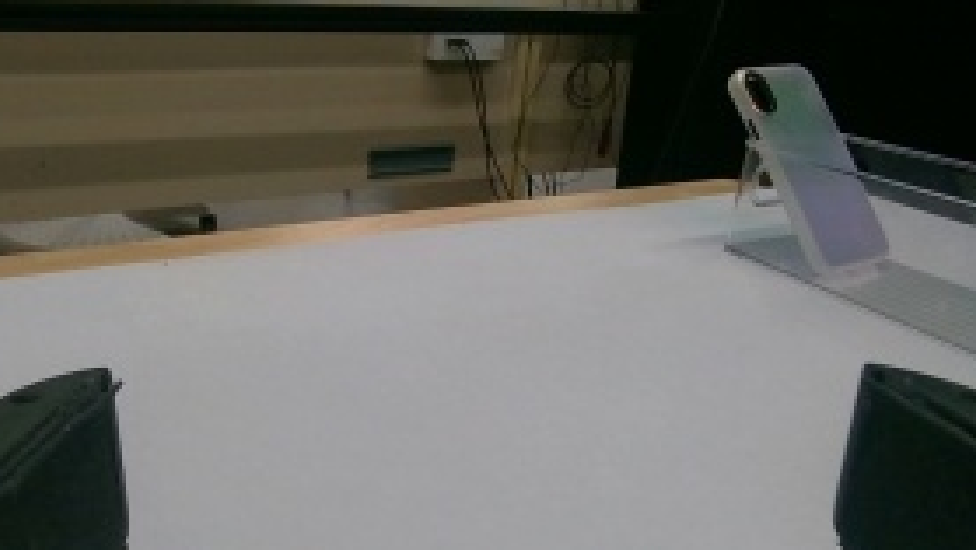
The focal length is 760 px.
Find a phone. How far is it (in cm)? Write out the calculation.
Position in the image: (778, 99)
Edges: (763, 66), (856, 266)
Size in pixels = √((856 - 763)² + (266 - 66)²) = 221 px
Real size ≈ 14.5 cm
Distance from the camera = focal length · real size / size in pixels = 760 · 14.5 / 221 = 49.9 cm
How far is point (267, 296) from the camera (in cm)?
40.8
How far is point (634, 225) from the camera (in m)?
0.551
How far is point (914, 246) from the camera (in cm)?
47.5
